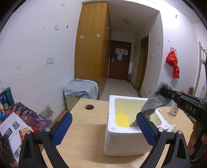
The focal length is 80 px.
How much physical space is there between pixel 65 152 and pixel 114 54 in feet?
13.623

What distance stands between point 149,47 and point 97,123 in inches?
96.86

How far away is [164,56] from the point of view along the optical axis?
47.31 inches

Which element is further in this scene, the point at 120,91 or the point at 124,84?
the point at 124,84

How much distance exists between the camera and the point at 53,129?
6.5 centimetres

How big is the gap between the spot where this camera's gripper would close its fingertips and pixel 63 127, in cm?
7.1

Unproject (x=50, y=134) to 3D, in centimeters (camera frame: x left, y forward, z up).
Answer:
(5.5, 5.9, -4.5)

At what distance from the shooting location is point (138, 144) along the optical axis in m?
0.172

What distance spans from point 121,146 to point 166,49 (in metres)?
1.893

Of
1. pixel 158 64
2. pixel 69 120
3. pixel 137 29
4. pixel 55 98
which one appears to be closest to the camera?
pixel 69 120

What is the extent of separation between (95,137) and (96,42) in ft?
5.282

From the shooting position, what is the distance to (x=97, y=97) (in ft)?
6.068

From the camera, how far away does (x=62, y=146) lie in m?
0.222

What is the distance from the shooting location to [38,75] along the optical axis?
0.711 metres

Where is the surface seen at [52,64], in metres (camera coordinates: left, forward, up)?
(0.746, 0.932, 0.374)

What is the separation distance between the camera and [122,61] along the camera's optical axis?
3824 millimetres

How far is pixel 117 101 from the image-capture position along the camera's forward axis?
30.8cm

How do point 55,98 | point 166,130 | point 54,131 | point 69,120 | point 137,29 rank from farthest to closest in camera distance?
point 137,29
point 55,98
point 166,130
point 69,120
point 54,131

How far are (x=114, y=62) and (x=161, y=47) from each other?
284.5 centimetres

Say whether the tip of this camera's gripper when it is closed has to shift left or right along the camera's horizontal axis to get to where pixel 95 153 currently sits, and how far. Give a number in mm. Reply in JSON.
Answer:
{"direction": "left", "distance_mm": 31}

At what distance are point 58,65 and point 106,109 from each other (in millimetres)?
1085

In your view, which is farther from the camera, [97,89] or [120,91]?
[120,91]

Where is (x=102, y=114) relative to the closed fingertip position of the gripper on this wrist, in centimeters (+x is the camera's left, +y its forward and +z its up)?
(1.0, 32.1, -10.6)

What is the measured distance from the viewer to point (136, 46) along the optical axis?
10.312ft

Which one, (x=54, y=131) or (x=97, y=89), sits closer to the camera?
(x=54, y=131)

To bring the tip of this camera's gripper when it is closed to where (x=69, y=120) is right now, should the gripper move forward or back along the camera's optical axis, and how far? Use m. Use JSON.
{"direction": "back", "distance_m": 0.033}

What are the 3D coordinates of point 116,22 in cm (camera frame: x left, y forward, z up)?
(-46.2, 219.3, 258.5)
